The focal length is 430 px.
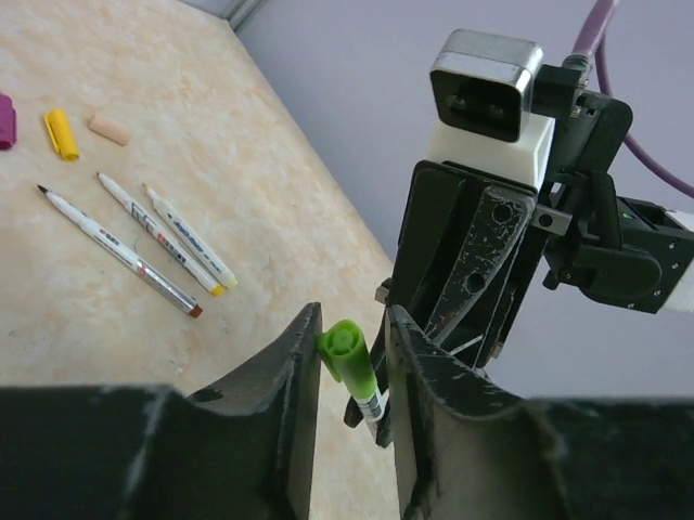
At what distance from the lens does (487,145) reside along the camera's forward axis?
7.95 inches

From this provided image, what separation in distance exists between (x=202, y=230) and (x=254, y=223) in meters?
0.077

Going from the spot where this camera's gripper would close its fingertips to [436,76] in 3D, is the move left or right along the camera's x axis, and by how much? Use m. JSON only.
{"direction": "right", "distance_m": 0.035}

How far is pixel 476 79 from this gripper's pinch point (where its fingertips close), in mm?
108

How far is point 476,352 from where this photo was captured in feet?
0.729

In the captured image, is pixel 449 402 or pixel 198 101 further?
pixel 198 101

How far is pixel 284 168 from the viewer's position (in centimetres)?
57.6

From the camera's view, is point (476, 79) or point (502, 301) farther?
point (502, 301)

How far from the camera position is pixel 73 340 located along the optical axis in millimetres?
246

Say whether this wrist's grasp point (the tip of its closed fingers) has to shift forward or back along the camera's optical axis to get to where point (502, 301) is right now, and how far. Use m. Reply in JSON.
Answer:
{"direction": "forward", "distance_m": 0.065}

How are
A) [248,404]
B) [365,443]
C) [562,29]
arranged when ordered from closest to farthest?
[248,404], [365,443], [562,29]

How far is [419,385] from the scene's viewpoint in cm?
8.0

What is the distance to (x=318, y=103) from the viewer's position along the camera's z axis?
2.390 feet

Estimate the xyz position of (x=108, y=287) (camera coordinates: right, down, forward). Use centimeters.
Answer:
(-16.3, 1.8, 28.2)

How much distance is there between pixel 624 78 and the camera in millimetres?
579

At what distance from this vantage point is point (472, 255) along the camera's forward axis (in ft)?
0.625

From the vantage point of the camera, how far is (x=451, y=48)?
7.04 inches

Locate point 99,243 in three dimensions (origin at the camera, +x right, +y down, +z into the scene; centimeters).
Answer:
(-17.5, -1.2, 29.1)

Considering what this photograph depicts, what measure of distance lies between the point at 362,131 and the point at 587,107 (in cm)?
51.2

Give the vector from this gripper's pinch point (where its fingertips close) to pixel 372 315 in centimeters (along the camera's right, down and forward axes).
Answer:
(2.5, 5.2, 40.0)

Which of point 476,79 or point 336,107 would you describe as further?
point 336,107

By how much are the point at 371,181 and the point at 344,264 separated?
22.4 centimetres

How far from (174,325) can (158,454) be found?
0.974 ft

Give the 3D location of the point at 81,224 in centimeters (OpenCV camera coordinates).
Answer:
(-18.3, -2.4, 28.4)

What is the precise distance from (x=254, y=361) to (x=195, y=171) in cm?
37.0

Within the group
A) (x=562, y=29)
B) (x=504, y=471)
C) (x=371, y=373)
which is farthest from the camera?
(x=562, y=29)

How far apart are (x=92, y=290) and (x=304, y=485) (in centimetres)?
23.9
